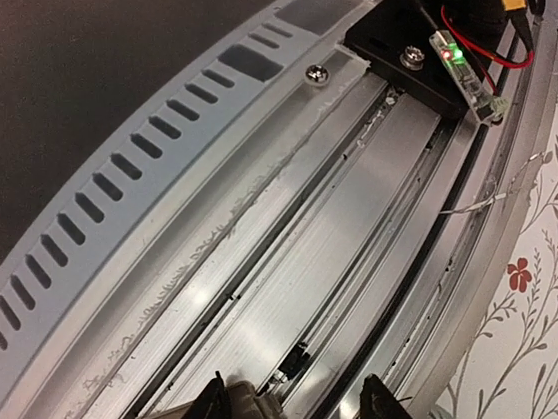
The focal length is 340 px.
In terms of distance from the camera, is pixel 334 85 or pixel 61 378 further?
pixel 334 85

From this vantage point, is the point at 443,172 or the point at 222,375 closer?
the point at 222,375

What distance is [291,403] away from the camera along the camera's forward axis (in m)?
0.098

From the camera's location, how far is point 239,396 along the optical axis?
0.314 feet

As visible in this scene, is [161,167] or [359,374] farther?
[161,167]

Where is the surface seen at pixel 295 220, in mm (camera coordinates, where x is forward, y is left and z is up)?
(121, -6, -4)

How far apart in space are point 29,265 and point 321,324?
0.113 meters

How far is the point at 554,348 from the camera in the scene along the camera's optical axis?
0.341 feet

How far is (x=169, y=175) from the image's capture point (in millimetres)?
125

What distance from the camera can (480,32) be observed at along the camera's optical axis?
156 millimetres

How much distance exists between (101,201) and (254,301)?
0.228 feet

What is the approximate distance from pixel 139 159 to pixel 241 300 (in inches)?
2.67

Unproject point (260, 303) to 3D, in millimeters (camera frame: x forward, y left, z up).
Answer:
(110, 6, -31)

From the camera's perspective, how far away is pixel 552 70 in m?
0.174

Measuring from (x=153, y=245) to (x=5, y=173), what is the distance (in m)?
0.088

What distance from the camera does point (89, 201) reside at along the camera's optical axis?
0.392 ft

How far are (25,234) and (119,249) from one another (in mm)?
46

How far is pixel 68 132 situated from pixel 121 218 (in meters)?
0.054

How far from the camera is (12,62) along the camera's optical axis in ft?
0.493

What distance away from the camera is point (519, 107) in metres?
0.158

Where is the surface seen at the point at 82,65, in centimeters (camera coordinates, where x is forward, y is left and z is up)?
(14.7, 10.2, 7.5)
